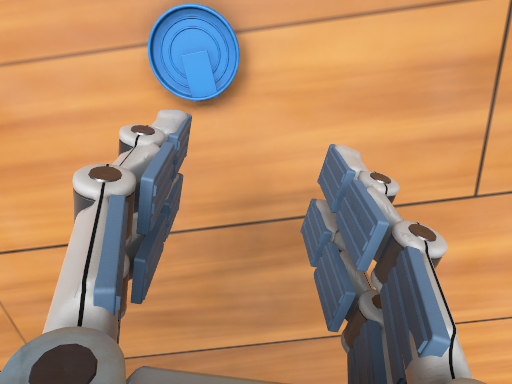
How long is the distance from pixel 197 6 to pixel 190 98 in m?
0.044

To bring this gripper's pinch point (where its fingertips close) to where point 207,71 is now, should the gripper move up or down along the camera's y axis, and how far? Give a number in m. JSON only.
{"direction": "up", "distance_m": 0.064}

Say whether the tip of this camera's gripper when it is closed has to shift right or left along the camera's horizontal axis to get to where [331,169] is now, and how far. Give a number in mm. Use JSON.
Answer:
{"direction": "right", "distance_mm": 33}

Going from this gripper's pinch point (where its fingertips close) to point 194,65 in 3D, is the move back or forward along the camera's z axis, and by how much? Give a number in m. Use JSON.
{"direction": "forward", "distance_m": 0.036}

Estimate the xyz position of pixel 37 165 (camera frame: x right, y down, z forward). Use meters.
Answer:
(-0.133, -0.016, 0.221)

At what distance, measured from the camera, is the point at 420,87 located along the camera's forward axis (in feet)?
0.671

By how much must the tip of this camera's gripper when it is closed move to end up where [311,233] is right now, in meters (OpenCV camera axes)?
(0.026, 0.016, 0.012)

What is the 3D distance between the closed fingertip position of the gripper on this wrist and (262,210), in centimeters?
9.2

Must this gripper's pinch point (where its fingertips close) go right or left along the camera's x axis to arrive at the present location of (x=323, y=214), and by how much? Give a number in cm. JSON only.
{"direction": "right", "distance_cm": 3.1}

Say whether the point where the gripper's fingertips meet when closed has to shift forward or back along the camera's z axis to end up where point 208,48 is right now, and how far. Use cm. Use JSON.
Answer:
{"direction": "forward", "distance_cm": 3.5}

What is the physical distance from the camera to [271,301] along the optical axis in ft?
0.919

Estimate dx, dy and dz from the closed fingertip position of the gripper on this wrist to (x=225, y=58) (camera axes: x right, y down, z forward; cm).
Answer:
(-1.4, -7.1, 3.7)

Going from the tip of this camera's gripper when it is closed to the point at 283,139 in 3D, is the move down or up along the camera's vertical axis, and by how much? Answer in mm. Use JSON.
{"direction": "up", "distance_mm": 34}

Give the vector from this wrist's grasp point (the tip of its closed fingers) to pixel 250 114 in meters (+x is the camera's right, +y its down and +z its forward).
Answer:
(-0.001, -0.047, 0.061)

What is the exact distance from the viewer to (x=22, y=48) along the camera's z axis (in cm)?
19.0

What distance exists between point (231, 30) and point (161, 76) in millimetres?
43

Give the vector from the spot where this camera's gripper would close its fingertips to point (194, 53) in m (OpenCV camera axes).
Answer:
(-0.029, -0.072, 0.034)

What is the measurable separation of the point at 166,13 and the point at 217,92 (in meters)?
0.043

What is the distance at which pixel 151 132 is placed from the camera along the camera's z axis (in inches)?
4.74

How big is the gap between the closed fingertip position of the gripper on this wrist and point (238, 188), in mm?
84
